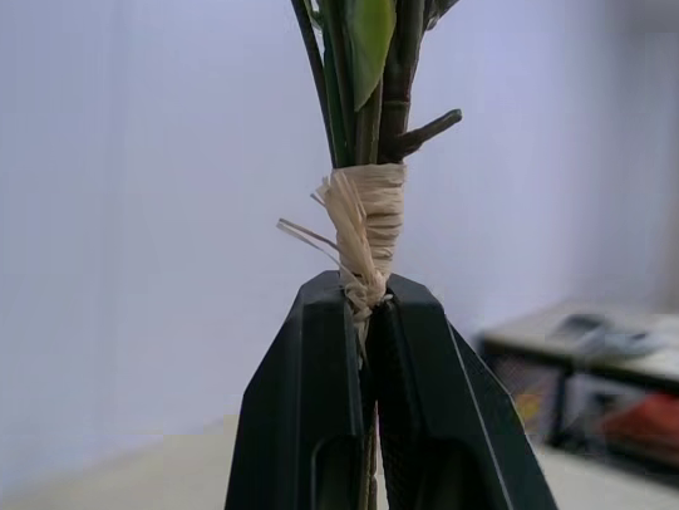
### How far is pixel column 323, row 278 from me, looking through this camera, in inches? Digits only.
3.6

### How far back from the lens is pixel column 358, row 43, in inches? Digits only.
3.2

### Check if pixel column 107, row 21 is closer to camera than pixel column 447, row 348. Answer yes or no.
no

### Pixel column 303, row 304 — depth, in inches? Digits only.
3.1

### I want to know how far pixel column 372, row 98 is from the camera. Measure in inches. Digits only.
3.3

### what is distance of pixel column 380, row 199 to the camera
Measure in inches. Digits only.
3.3

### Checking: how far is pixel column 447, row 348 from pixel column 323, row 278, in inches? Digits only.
1.2

